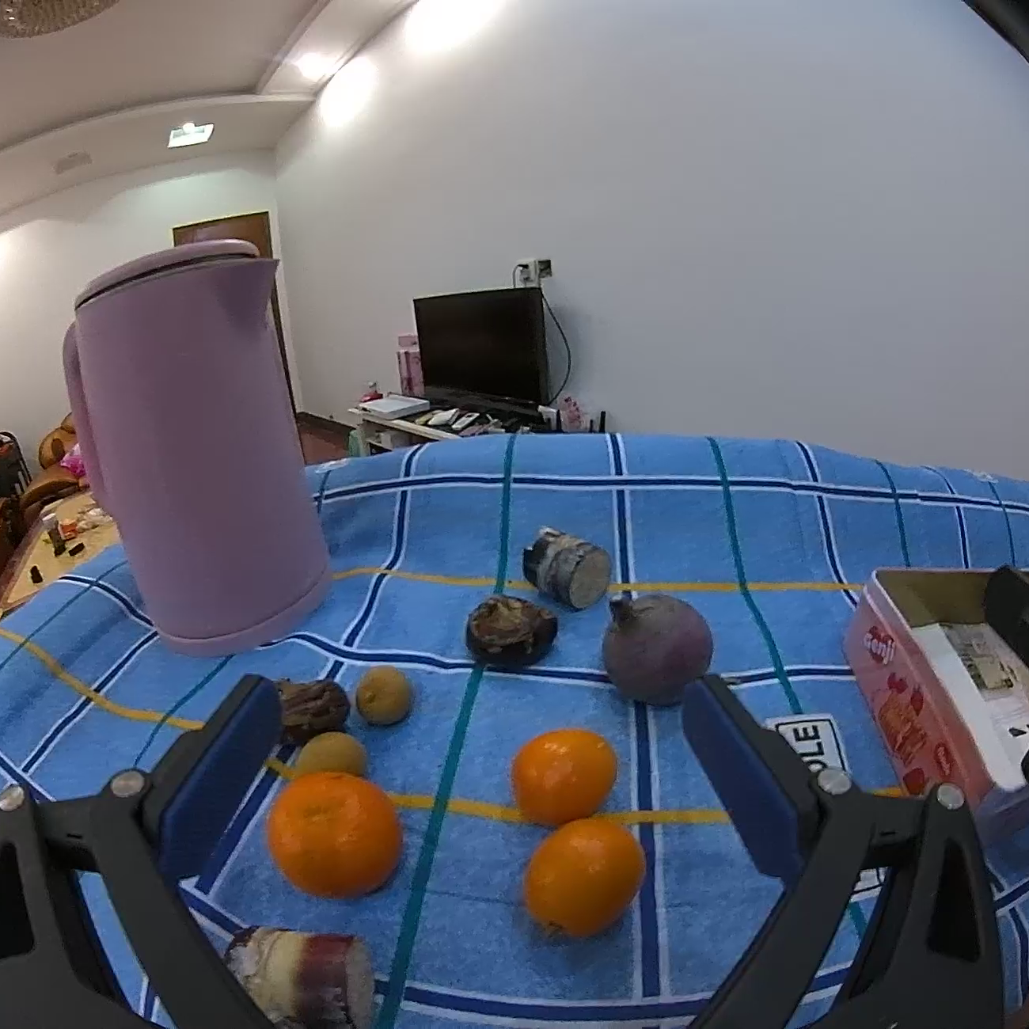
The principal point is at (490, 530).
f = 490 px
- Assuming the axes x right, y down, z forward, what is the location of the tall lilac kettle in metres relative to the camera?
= (-0.151, -0.055, 0.213)
